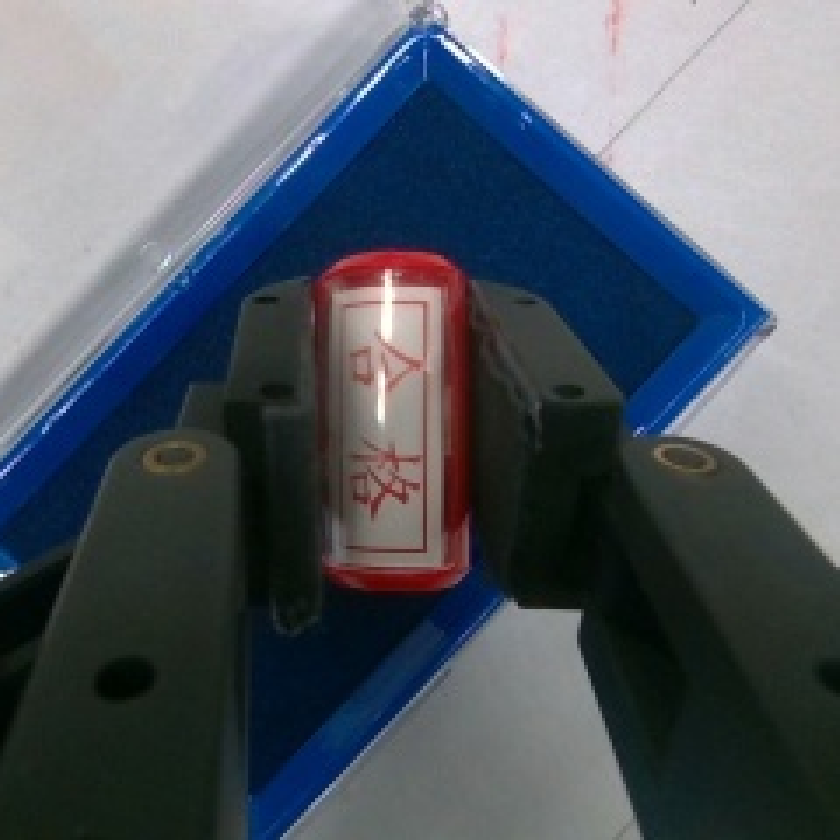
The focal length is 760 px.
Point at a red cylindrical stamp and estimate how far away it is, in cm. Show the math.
Pixel: (390, 295)
Opposite edges: (390, 253), (390, 589)
Size in pixels = 589 − 253 = 336 px
Actual size ≈ 4.4 cm
Distance = focal length × actual size ÷ size in pixels = 760 × 4.4 ÷ 336 = 10.0 cm
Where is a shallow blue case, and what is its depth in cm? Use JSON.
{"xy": [435, 166], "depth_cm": 13.9}
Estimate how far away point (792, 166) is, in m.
0.149
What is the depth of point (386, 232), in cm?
13.9
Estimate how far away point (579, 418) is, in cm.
8.1
